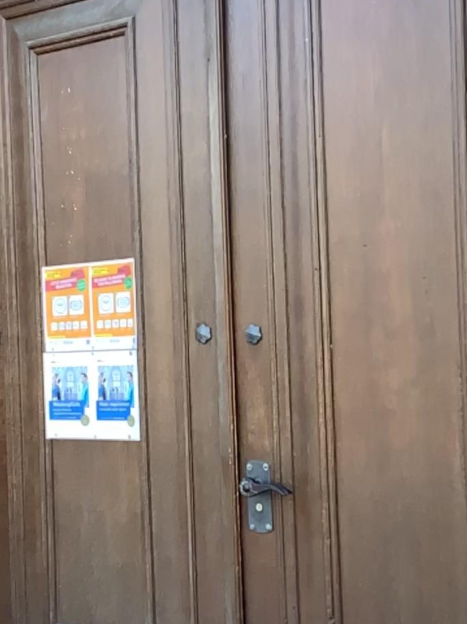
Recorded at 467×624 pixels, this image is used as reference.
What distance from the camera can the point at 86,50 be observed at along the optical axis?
369 centimetres

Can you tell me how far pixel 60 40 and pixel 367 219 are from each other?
1.36 m

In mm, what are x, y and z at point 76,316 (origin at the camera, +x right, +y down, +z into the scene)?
(-538, 18, 3704)

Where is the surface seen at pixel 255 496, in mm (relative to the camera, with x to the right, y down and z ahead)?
(66, 561, 3291)

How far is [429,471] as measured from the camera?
299 centimetres

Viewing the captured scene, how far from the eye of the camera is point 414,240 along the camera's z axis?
3024 millimetres

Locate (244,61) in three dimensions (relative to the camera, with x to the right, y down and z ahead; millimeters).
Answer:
(35, -766, 3326)

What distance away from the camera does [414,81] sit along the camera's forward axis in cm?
302

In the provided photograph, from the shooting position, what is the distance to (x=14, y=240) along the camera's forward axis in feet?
12.7

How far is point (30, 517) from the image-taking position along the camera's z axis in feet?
12.6

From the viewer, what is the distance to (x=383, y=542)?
121 inches

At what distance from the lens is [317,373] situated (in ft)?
10.4

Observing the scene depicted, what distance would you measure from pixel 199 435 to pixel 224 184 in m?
0.79

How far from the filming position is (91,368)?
3677mm
